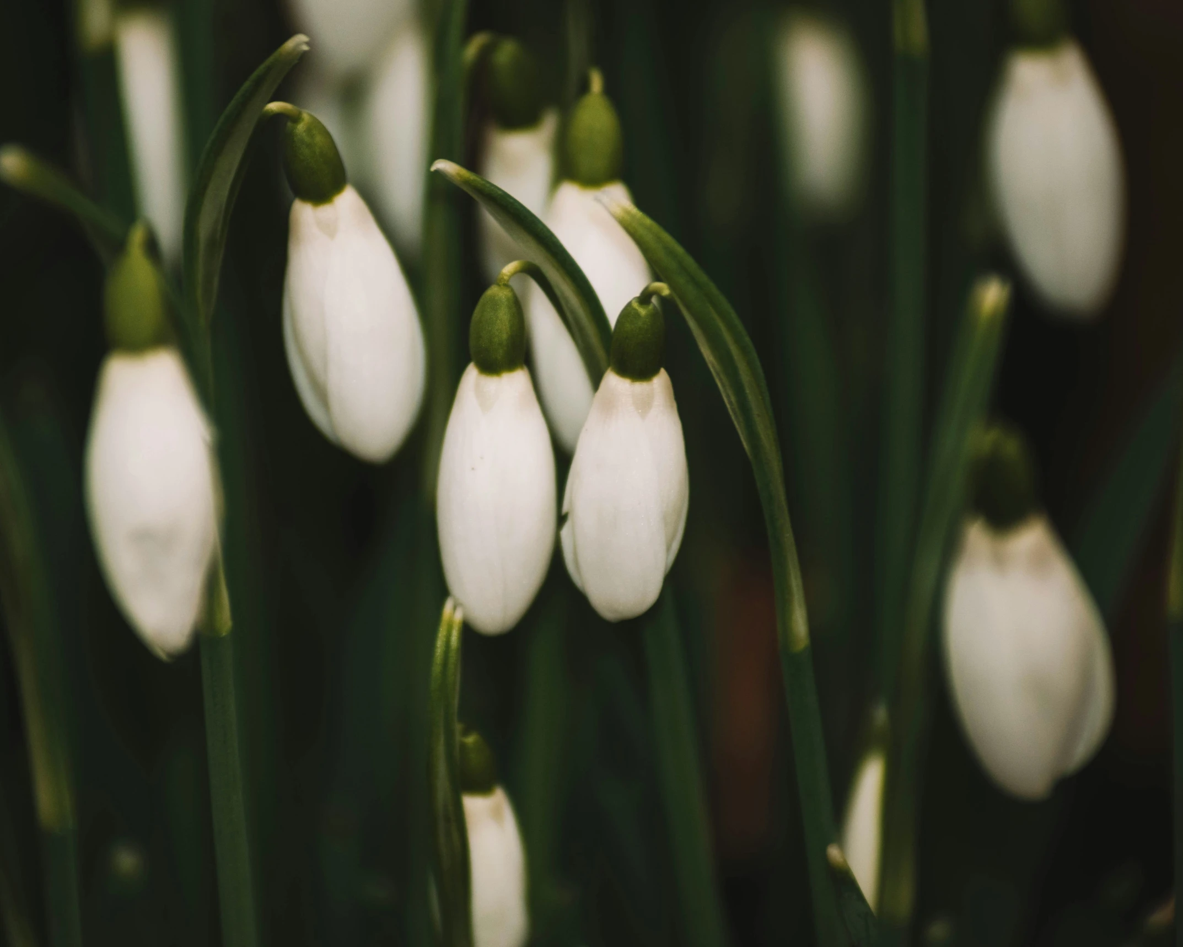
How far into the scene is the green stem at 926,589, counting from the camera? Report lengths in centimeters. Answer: Approximately 12.3 centimeters.
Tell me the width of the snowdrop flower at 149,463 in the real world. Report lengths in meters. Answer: It measures about 0.008 meters.
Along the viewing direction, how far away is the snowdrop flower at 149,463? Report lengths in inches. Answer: The depth is 4.4 inches.
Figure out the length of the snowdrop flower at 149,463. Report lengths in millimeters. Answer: 25 millimeters, roughly.
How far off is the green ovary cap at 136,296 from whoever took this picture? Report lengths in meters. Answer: Roughly 0.114 meters.
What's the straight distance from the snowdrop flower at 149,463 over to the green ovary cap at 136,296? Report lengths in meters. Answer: Around 0.010 meters.
